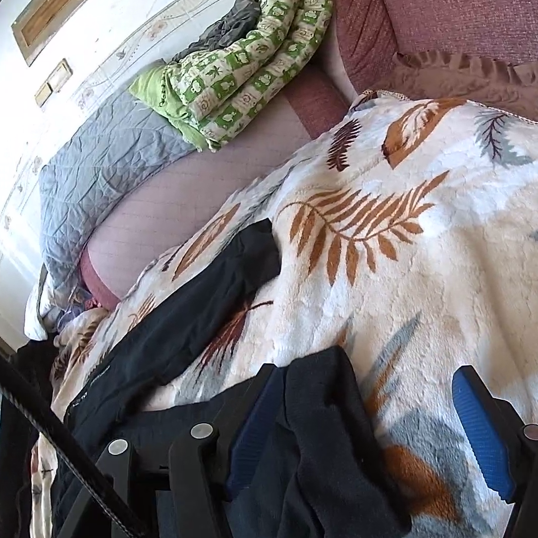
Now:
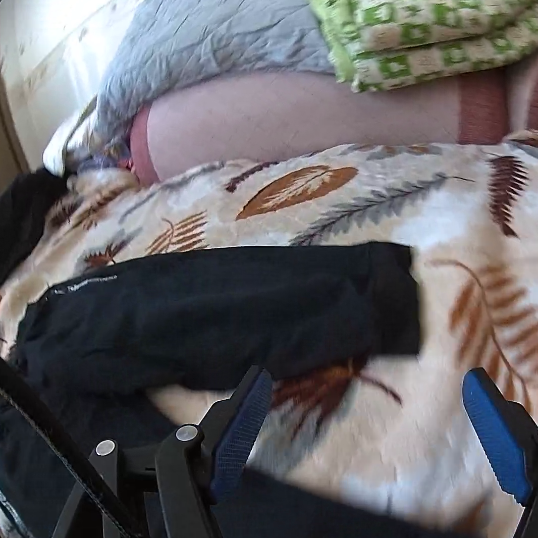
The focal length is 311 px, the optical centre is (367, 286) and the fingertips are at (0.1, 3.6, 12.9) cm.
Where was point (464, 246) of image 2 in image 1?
[295, 192]
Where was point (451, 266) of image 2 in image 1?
[287, 208]
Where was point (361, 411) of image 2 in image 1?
[253, 325]
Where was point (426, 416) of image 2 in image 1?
[284, 296]
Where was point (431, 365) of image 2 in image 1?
[285, 269]
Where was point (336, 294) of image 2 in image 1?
[222, 271]
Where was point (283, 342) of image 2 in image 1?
[202, 319]
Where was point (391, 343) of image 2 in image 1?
[258, 273]
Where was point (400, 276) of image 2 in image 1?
[260, 236]
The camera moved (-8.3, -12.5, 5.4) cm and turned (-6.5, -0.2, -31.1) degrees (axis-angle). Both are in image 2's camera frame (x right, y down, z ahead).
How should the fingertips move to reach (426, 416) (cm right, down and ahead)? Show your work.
Match in image 1: (284, 296)
Lens distortion: noticeable, but triangulation still works here
With the camera's turn undone = (284, 296) rotated by (6.5, 0.2, 31.1) degrees = (300, 218)
Shift in y = 218 - 416 = -198 px
Pixels from centre = 218 - 286 = -68 px
Depth = (focal length * move down - pixels from centre * move ahead) / shift = (311 * (-12.5) - (-68) * 5.4) / (-198) = (-3887.5 - (-367.2)) / (-198) = -3520.3 / (-198) = 17.8 cm
Right of the camera ≈ 3.7 cm
Down from the camera ≈ 8.0 cm
Offset = (right, down, depth) - fingertips = (3.7, 8.0, 17.8) - (0.1, 3.6, 12.9) = (3.6, 4.4, 4.9) cm
Is that point where the fingertips would close? no
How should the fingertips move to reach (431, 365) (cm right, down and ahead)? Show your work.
Match in image 1: (285, 269)
Lens distortion: small
With the camera's turn undone = (285, 269) rotated by (6.5, 0.2, 31.1) degrees = (315, 194)
Shift in y = 194 - 365 = -171 px
Pixels from centre = 194 - 286 = -92 px
Depth = (focal length * move down - pixels from centre * move ahead) / shift = (311 * (-12.5) - (-92) * 5.4) / (-171) = (-3887.5 - (-496.8)) / (-171) = -3390.7 / (-171) = 19.8 cm
Right of the camera ≈ 4.2 cm
Down from the camera ≈ 5.2 cm
Offset = (right, down, depth) - fingertips = (4.2, 5.2, 19.8) - (0.1, 3.6, 12.9) = (4.1, 1.6, 6.9) cm
Is that point where the fingertips would close? no
